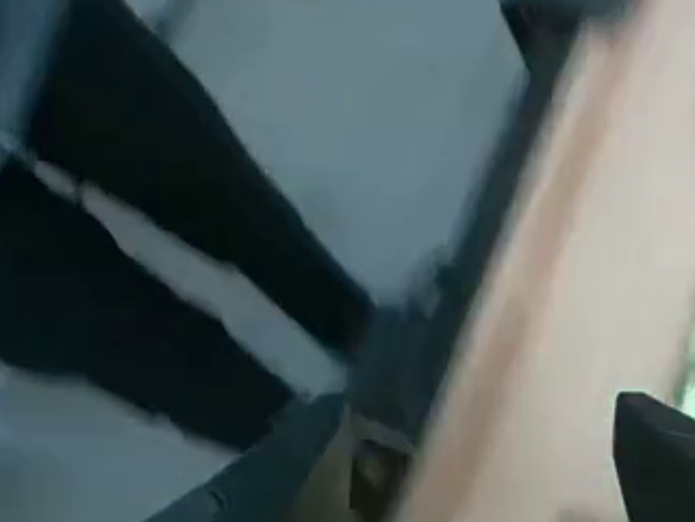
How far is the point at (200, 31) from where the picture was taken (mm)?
1771 millimetres
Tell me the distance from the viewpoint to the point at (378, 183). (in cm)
131.5 centimetres
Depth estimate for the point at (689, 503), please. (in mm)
76 millimetres
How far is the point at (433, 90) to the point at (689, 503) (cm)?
131.6 centimetres
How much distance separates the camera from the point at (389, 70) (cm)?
141.2 centimetres
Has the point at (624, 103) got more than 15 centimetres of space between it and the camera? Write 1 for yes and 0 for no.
1
